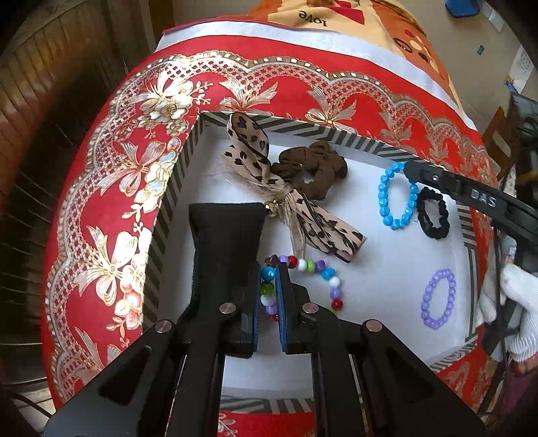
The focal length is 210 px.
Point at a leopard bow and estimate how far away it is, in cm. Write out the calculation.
Pixel: (309, 222)
Edge pixels: (231, 142), (344, 261)
Size in pixels = sqrt((344 - 231)^2 + (261 - 142)^2) = 164 px
Actual size: about 12.7 cm
Depth = focal length * actual size / size in pixels = 210 * 12.7 / 164 = 16.3 cm
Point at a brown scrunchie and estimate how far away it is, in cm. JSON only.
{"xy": [318, 160], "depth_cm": 16.5}
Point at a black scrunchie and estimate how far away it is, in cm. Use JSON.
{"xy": [434, 232], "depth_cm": 18.0}
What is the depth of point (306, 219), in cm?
15.2
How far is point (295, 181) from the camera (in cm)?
16.4
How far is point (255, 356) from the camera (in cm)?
13.1
